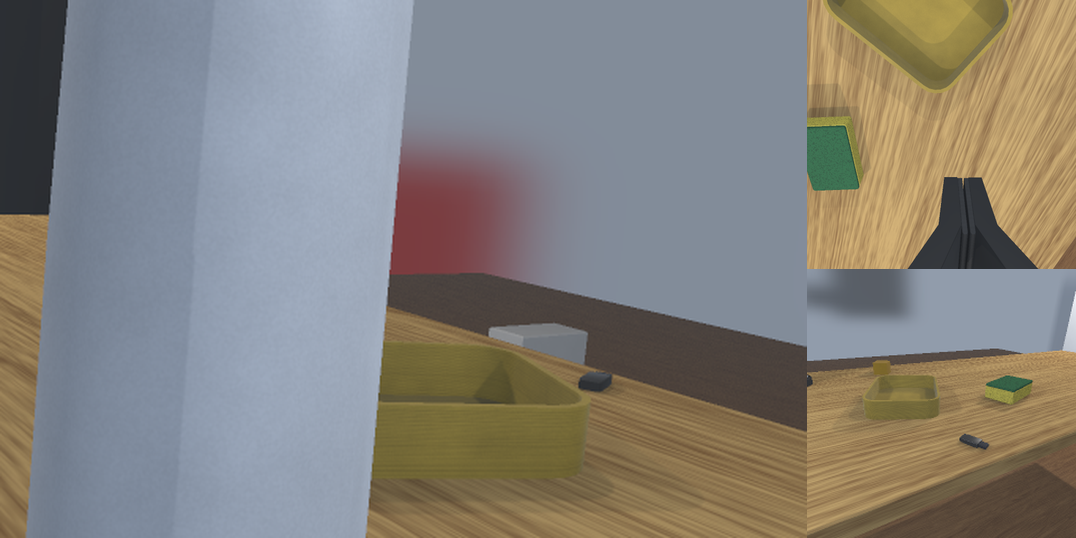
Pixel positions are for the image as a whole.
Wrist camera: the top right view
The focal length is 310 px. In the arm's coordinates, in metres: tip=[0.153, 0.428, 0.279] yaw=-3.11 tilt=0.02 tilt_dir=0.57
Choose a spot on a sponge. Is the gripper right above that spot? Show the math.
Sponge: pixel (830, 152)
Spot straight below the gripper: (950, 30)
Offset right in the picture ~ -0.164 m
Offset up in the picture ~ -0.166 m
Picture right, in the arm's axes = (cos(yaw), sin(yaw)) = (cos(-3.11), sin(-3.11)) = (-1.000, -0.032)
Picture up, in the arm's axes = (-sin(yaw), cos(yaw)) = (0.032, -1.000)
Move = offset right * picture right + offset up * picture up = -0.164 * (-1.000, -0.032) + (-0.166) * (0.032, -1.000) = (0.159, 0.171) m
Goal = tip + move = (0.153, 0.428) + (0.159, 0.171) = (0.312, 0.599) m
Length of the move = sqrt(0.159**2 + 0.171**2) = 0.233 m
Lined up (within 0.02 m)? 0.233 >= 0.02, so no
